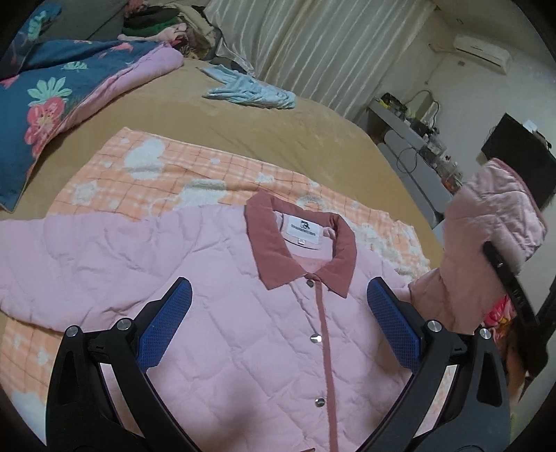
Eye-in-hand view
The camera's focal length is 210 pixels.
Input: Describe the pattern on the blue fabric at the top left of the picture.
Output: Floral, with pink and pale green flowers
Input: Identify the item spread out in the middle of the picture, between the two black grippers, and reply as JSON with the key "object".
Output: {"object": "shirt"}
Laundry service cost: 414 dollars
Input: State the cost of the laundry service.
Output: 414 dollars
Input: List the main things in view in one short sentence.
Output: A pale shirt with a brown collar, a patterned sheet, a tan bed, a light blue cloth, a floral fabric, some folded clothes and black robot grippers are in view.
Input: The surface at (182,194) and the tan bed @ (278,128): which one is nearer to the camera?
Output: The surface at (182,194).
